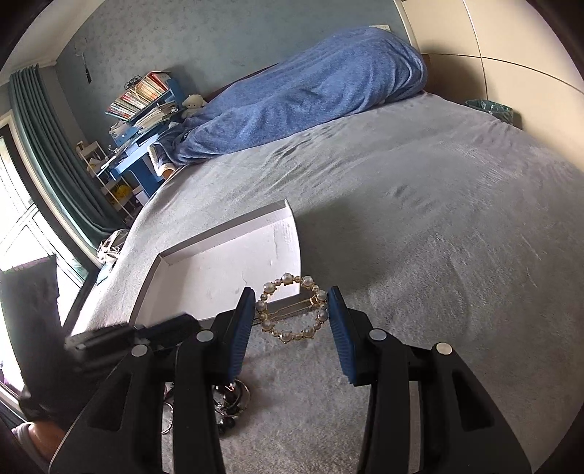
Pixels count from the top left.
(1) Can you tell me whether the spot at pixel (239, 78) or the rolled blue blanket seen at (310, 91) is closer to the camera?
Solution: the rolled blue blanket seen at (310, 91)
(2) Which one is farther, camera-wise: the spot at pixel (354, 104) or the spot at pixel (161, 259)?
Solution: the spot at pixel (354, 104)
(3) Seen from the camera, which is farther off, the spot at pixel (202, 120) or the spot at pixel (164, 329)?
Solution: the spot at pixel (202, 120)
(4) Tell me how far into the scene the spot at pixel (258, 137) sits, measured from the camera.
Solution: about 907 mm
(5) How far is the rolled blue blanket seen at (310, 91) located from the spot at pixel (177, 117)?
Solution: about 1068 mm
